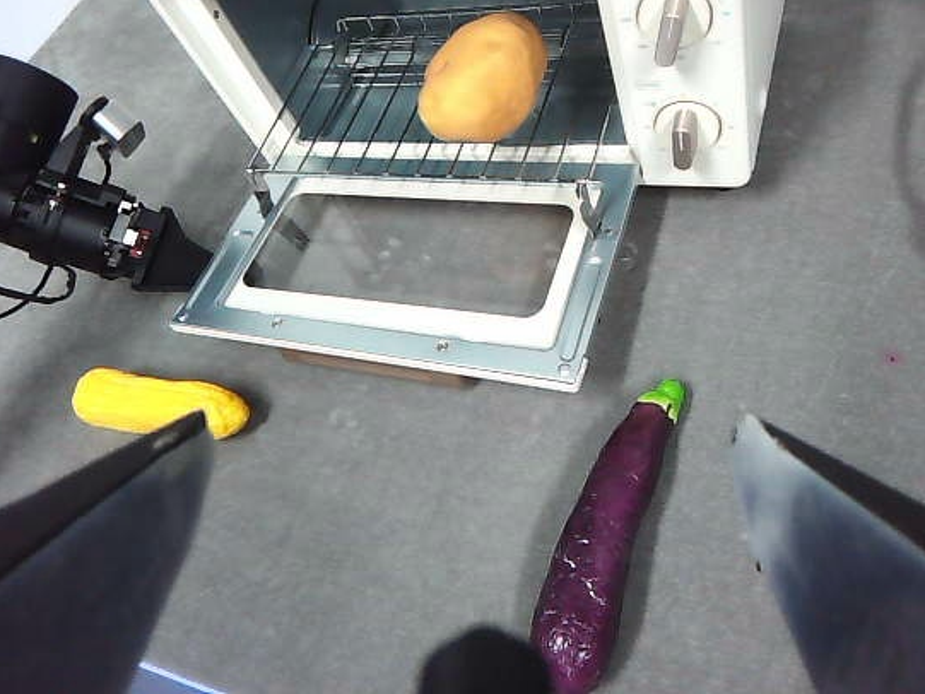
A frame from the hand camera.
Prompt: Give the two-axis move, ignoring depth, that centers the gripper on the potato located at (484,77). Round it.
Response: 1 cm right, 2 cm up

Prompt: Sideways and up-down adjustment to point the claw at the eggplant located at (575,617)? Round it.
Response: 5 cm right, 19 cm down

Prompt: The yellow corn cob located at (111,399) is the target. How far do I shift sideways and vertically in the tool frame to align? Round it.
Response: 24 cm left, 19 cm down

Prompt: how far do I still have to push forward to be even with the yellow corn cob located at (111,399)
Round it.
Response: approx. 33 cm

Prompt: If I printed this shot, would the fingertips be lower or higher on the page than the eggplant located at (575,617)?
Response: higher

